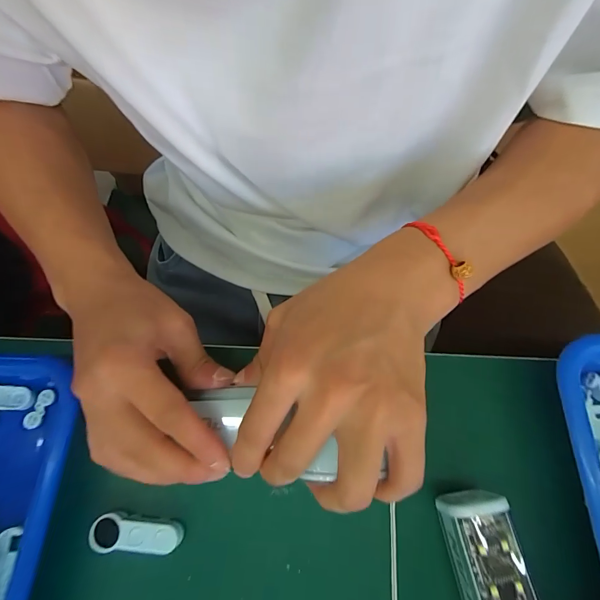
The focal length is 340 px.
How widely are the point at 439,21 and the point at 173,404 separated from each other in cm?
21.2

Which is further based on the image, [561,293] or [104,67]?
[561,293]

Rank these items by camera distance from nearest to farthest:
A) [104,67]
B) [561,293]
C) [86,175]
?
[104,67] → [86,175] → [561,293]

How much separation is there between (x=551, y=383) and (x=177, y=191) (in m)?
0.33

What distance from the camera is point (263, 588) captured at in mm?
205

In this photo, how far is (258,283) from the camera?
0.32m

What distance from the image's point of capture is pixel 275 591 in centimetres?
20.4

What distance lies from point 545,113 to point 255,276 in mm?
234

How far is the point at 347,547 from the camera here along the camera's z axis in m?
0.20

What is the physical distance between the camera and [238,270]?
320 millimetres

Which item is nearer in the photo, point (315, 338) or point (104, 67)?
point (315, 338)

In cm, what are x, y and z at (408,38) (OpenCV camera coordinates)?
(4.8, -11.4, 15.1)

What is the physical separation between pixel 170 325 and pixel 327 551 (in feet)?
0.54

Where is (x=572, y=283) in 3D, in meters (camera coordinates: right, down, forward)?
(0.333, -0.021, 0.421)

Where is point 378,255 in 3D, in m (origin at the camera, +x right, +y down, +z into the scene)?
(0.040, -0.023, 0.176)

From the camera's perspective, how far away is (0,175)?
0.739 feet

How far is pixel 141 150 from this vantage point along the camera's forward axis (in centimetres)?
39.7

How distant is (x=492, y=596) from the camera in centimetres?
15.7

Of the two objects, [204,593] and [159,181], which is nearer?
[204,593]

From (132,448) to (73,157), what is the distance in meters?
0.22

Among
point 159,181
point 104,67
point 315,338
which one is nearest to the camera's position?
point 315,338

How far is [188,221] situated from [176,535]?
0.25 metres

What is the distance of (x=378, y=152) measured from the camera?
20.3 cm
